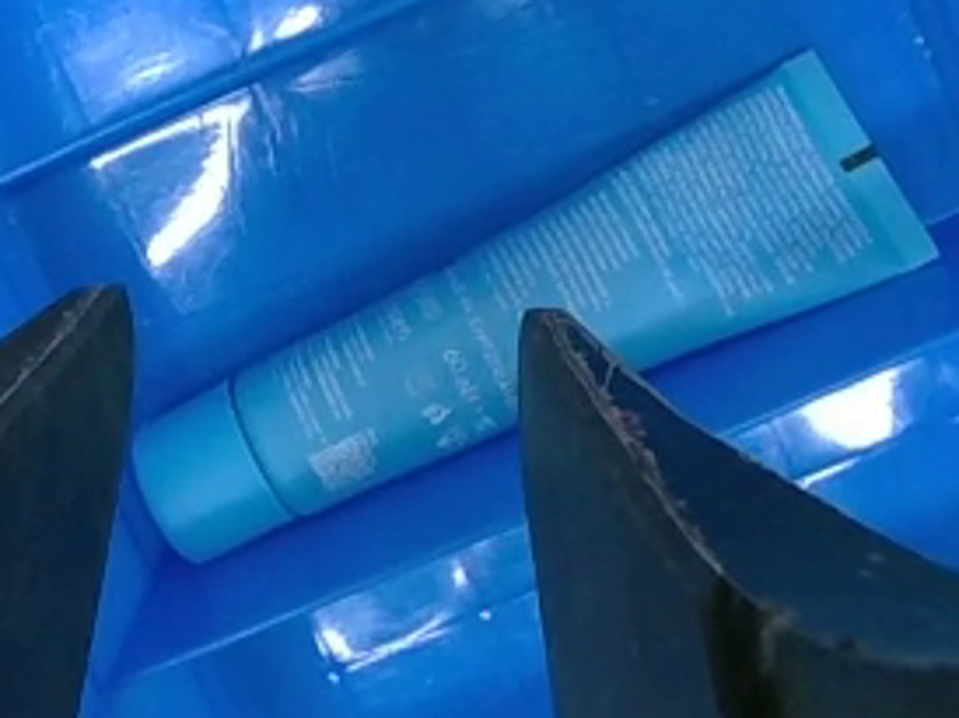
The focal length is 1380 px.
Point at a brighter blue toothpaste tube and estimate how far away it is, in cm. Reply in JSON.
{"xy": [764, 211], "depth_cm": 25.1}
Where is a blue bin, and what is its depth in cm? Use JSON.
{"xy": [236, 68], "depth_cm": 26.6}
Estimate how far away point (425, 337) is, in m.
0.245
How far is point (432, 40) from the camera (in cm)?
26.7
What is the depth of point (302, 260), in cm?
27.1
